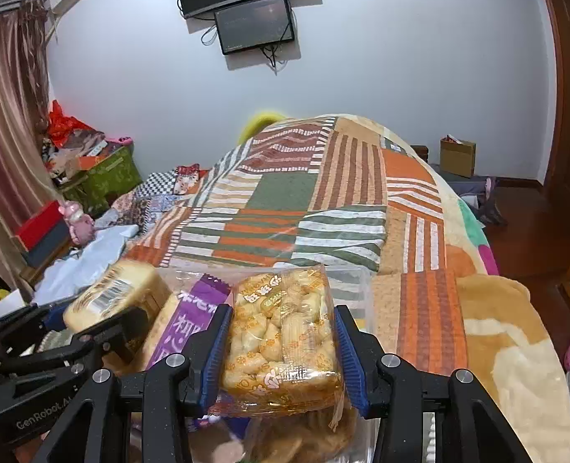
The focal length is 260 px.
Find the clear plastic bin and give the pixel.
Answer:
(353, 277)

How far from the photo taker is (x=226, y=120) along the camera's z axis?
1.44 m

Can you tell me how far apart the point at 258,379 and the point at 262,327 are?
2.5cm

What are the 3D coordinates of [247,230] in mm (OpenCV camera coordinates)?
(-56, -1, 386)

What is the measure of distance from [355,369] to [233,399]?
0.175ft

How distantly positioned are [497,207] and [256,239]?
1469mm

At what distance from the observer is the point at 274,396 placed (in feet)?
0.29

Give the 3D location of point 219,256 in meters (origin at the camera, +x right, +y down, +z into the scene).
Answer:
(-0.095, 0.036, 0.364)

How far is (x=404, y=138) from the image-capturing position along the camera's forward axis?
1.39m

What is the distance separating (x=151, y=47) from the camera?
1.13m

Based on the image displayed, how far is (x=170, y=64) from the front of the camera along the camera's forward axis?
3.985ft

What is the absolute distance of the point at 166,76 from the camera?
4.141 feet

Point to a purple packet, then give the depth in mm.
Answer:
(192, 319), 139 mm

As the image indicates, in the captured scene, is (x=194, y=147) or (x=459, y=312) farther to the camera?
(x=194, y=147)

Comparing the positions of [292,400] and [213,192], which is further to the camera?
[213,192]

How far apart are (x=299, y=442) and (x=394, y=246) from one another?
282 mm

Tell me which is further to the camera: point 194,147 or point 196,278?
point 194,147

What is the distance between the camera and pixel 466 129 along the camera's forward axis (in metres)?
1.26

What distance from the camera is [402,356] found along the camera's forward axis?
0.609ft
